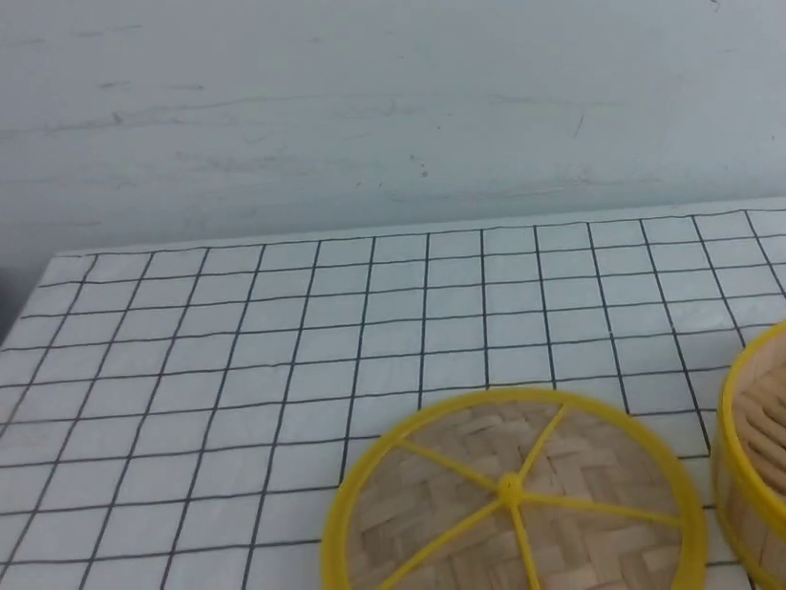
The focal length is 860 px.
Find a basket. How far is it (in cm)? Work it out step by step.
Position in the image: (523, 492)
Edges: (340, 489), (694, 489)
Apparent size = 694 − 340 = 354 px
Physical size ≈ 21.5 cm
Depth = focal length × physical size / apparent size = 860 × 21.5 / 354 = 52.2 cm
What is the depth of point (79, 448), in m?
0.59
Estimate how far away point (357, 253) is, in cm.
76.0
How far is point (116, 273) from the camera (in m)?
0.75
